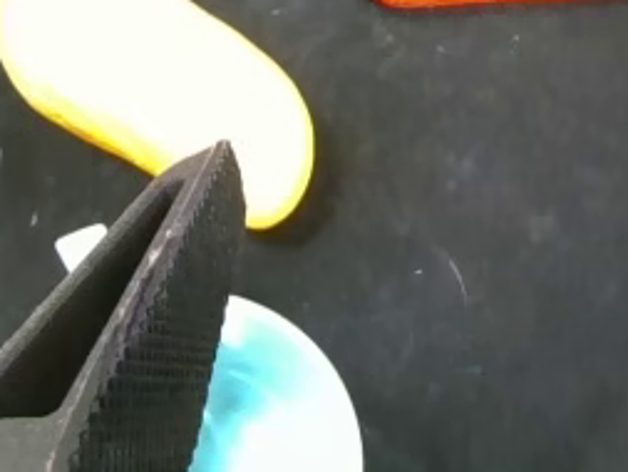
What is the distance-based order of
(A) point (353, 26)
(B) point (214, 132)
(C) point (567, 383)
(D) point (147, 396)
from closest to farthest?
(D) point (147, 396)
(B) point (214, 132)
(C) point (567, 383)
(A) point (353, 26)

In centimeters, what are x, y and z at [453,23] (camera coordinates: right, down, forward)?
(6.0, -9.1, 33.5)

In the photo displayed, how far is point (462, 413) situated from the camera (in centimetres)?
28.3

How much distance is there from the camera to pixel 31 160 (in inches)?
11.68

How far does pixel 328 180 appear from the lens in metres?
0.306

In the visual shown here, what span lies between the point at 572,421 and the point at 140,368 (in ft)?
0.765

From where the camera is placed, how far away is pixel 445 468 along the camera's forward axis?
0.908 ft

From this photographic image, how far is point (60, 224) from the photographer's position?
29.1 cm

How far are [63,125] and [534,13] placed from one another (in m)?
0.197

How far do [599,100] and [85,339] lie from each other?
29.1cm

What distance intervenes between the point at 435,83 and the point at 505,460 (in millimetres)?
150

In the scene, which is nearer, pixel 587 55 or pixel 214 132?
pixel 214 132

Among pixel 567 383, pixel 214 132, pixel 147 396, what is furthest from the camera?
pixel 567 383

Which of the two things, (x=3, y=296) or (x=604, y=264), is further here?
(x=604, y=264)

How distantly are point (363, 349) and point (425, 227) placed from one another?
5.2cm

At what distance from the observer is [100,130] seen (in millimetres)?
279

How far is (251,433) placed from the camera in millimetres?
266

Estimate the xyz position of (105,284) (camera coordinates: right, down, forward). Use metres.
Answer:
(-0.022, 0.005, 0.095)

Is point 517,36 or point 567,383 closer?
point 567,383

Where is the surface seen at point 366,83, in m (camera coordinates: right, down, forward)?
(0.022, -0.061, 0.321)

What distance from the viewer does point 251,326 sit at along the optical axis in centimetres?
20.4

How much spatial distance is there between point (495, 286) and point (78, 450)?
0.788ft

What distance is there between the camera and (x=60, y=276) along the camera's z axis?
0.283 metres
